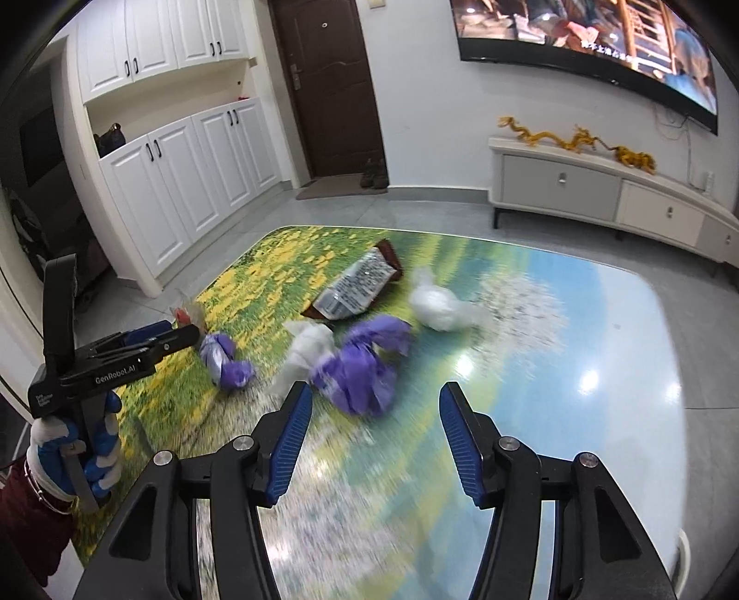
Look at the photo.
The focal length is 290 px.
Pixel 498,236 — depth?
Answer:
About 118.9cm from the camera.
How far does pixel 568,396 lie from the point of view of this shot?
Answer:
17.0cm.
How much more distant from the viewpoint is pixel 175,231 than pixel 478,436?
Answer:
Pixel 175,231 sits 135.4cm further back.
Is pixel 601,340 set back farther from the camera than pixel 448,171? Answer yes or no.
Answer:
no
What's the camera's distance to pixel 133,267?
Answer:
Roughly 123.1cm.
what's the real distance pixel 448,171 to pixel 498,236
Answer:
Approximately 50.9cm.
